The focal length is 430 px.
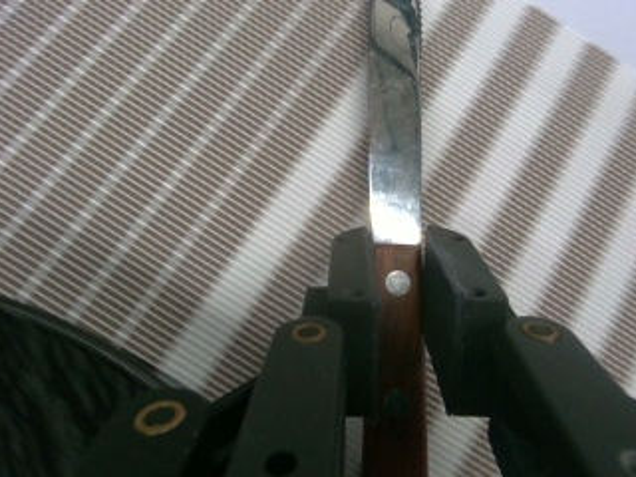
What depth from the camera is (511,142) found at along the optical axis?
4.94 inches

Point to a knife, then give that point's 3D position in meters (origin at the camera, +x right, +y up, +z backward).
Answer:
[394, 187], at (0.017, 0.011, -0.096)

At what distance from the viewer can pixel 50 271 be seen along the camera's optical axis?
11.3 cm

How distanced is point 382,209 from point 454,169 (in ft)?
0.131

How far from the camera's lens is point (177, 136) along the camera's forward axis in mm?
121

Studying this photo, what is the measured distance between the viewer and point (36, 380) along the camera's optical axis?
0.090 metres

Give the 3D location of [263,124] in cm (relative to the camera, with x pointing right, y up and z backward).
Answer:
(-1.5, 3.2, -12.3)

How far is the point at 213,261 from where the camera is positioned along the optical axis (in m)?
0.115

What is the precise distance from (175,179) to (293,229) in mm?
34

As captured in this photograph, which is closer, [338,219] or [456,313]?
[456,313]

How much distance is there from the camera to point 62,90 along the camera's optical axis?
0.122 meters

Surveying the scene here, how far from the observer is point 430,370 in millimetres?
94

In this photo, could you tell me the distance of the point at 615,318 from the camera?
0.386 ft

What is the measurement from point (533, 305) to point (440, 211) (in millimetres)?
37

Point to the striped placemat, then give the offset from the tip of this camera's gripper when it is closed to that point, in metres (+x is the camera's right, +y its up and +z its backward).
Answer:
(134, 150), offset (-0.068, 0.030, -0.008)

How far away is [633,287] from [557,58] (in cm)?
7.5

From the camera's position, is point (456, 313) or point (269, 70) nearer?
point (456, 313)

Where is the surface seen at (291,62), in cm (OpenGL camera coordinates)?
(-0.8, 5.1, -12.6)
